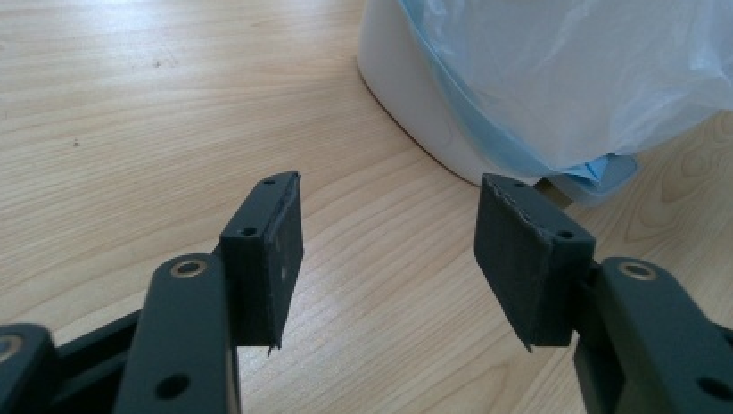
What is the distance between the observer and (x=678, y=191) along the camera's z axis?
30.7cm

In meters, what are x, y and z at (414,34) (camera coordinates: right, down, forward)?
(0.025, -0.090, 0.203)

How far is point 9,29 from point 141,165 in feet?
0.442

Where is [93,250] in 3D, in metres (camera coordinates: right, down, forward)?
(-0.119, 0.019, 0.167)

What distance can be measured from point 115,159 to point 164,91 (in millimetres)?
59

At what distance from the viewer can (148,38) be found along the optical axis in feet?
0.853

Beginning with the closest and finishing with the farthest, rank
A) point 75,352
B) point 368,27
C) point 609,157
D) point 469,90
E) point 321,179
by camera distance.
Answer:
point 75,352 < point 469,90 < point 321,179 < point 609,157 < point 368,27

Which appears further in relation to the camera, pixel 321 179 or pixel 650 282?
pixel 321 179

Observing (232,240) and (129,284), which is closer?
(232,240)

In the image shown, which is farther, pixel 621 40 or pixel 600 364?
pixel 621 40

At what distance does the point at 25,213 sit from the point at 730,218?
456mm

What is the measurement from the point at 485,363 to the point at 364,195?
0.108 m

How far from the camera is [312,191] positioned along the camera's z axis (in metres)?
0.218

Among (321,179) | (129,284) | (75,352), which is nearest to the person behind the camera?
(75,352)

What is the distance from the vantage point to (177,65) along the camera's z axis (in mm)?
251

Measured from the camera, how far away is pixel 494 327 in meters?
0.194

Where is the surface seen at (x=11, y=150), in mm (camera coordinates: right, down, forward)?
(-172, -27, 186)

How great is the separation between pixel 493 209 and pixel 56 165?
0.672ft

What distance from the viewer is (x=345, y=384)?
0.161 m

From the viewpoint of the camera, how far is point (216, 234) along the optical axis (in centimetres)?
18.7

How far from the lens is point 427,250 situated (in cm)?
21.3

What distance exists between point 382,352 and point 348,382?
0.067ft

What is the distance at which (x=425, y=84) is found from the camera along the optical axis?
0.232 meters
